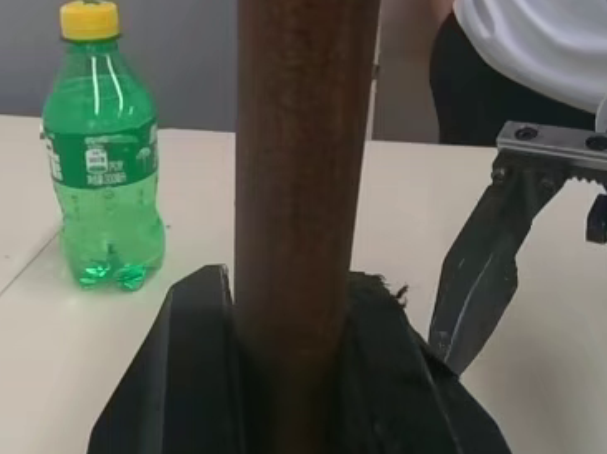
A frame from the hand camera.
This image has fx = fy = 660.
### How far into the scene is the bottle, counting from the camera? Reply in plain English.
It's 13.2 inches away.

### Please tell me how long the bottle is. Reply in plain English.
6.1 inches end to end.

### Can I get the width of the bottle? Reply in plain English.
Approximately 2.3 inches.

